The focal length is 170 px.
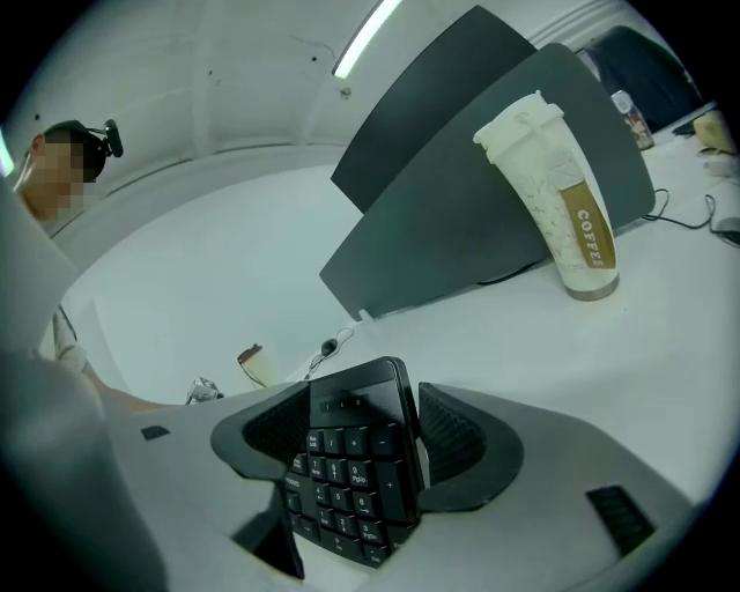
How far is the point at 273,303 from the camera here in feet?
4.186

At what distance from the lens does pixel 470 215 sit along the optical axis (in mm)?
233

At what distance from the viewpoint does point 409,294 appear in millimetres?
414

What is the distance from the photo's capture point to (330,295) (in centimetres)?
154.5

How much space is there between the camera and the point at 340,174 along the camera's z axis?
0.467 m

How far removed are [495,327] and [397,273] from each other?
0.806ft

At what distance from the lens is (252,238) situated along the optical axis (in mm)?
1345

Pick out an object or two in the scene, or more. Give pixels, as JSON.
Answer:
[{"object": "keys", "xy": [340, 468]}, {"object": "paper coffee cup", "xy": [560, 198]}]

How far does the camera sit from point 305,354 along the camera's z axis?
1274 mm

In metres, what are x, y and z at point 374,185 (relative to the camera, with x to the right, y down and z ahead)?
(0.018, -0.309, 0.444)

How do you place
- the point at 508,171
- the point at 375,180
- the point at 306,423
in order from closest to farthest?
the point at 306,423 < the point at 508,171 < the point at 375,180

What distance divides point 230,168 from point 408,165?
2.484 m

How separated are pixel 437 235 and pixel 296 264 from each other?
56.18 inches

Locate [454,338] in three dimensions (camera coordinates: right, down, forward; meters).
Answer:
(0.126, 0.062, 0.234)

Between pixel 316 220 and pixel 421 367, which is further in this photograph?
pixel 316 220

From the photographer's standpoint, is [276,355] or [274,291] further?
[274,291]

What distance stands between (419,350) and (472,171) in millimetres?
281

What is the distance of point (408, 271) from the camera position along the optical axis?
1.228 ft
